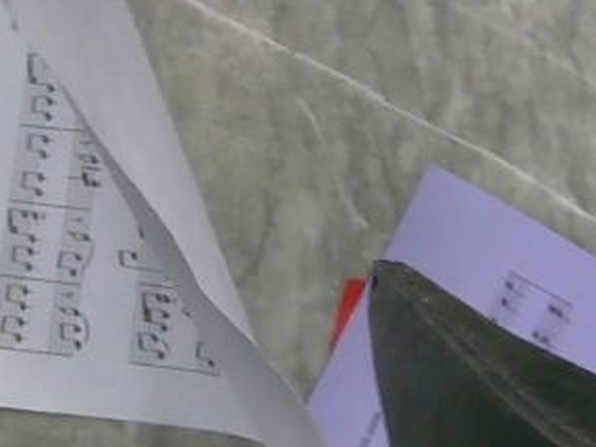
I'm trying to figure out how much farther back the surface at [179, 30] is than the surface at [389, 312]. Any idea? 14.5 cm
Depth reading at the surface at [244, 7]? 28.7 cm
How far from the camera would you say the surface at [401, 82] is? 29.3 cm
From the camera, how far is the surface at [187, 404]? 27.3 cm
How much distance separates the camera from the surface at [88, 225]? 27.2 cm
